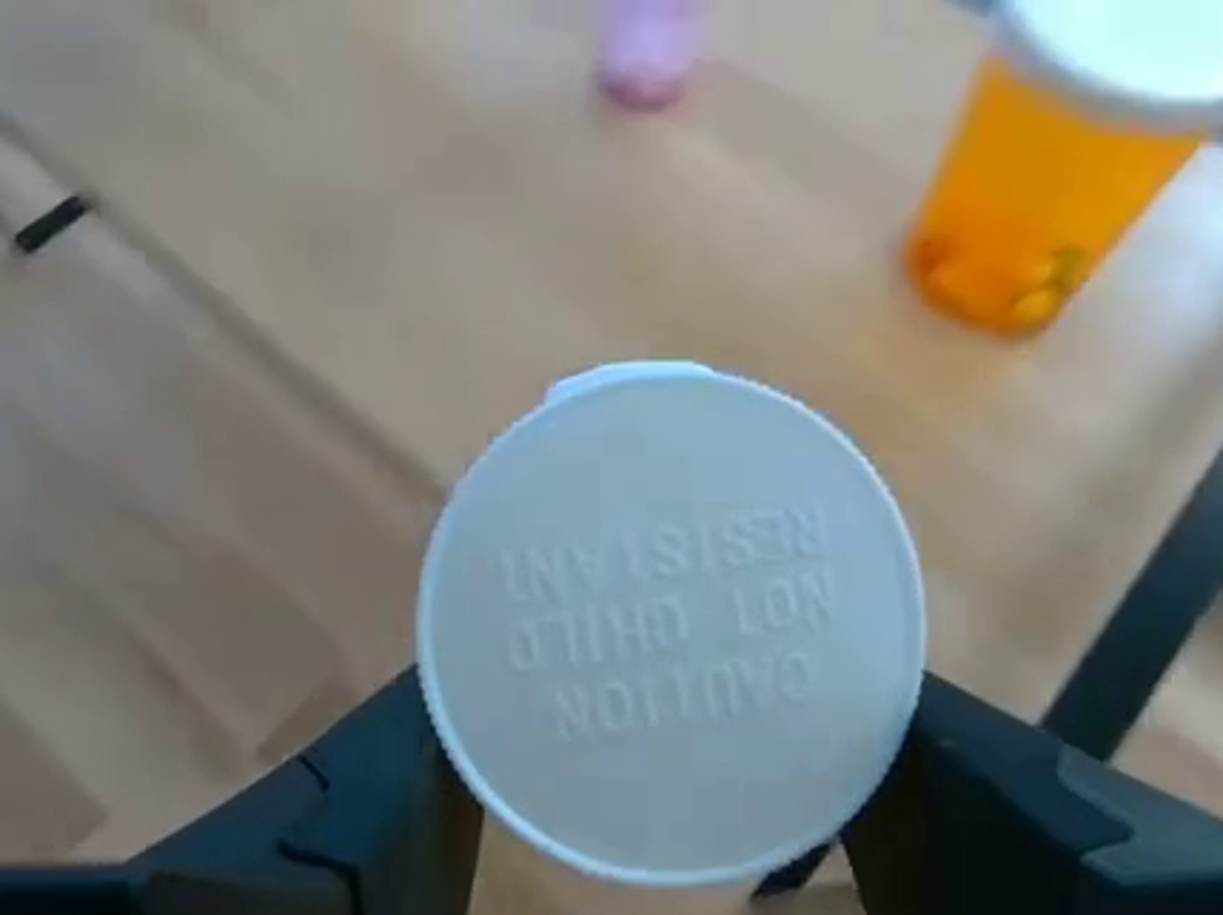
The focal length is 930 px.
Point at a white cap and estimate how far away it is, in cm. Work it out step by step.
Position in the image: (674, 594)
Edges: (669, 363), (669, 885)
Size in pixels = 885 - 363 = 522 px
Physical size ≈ 4.5 cm
Depth = focal length · physical size / size in pixels = 930 · 4.5 / 522 = 8.0 cm
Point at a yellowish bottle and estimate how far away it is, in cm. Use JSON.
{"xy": [1116, 81], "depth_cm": 14.2}
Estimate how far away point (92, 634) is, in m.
0.32
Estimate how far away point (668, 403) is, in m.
0.08
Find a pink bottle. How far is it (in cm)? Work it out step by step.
Position in the image: (642, 44)
Edges: (600, 54), (694, 54)
Size in pixels = 694 - 600 = 94 px
Physical size ≈ 2.3 cm
Depth = focal length · physical size / size in pixels = 930 · 2.3 / 94 = 22.8 cm
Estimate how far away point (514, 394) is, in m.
0.20
